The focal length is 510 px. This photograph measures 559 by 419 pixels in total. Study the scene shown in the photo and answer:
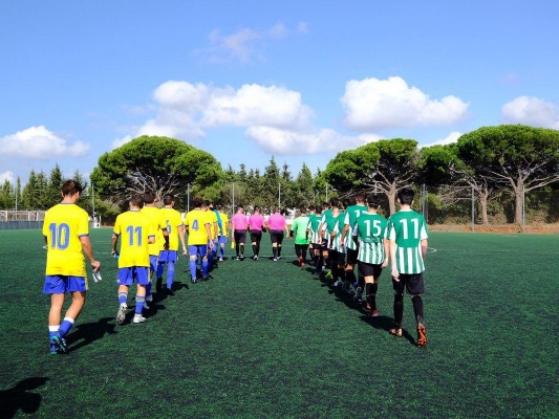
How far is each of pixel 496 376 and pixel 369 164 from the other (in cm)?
4418

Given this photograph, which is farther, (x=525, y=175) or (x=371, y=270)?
(x=525, y=175)

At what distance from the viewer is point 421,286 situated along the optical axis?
553cm

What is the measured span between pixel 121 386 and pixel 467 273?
9.68 metres

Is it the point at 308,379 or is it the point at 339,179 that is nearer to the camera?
the point at 308,379

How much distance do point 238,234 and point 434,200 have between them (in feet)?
104

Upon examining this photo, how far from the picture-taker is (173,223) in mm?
9093

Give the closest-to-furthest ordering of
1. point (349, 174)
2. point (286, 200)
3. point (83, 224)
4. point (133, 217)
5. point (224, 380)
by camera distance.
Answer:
1. point (224, 380)
2. point (83, 224)
3. point (133, 217)
4. point (349, 174)
5. point (286, 200)

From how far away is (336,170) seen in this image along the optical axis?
49.4 meters

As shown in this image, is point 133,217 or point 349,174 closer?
point 133,217

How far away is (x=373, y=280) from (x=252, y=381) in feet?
10.9

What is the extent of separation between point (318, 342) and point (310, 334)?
0.34 meters

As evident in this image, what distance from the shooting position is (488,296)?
872 cm

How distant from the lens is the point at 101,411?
3.68 metres

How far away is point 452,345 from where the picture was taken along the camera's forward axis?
18.3ft

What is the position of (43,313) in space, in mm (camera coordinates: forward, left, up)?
(7264, 3346, -1481)

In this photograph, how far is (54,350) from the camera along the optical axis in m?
5.15

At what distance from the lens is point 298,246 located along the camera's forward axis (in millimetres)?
14111

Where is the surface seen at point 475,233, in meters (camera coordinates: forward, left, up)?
(38.86, -15.09, -1.82)

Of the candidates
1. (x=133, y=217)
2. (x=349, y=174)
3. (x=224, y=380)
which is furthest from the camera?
(x=349, y=174)

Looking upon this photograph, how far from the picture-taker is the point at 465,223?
136 ft

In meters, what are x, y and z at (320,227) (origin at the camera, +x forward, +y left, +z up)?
(10.55, -0.85, -0.38)

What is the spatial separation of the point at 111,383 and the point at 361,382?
2.10 metres
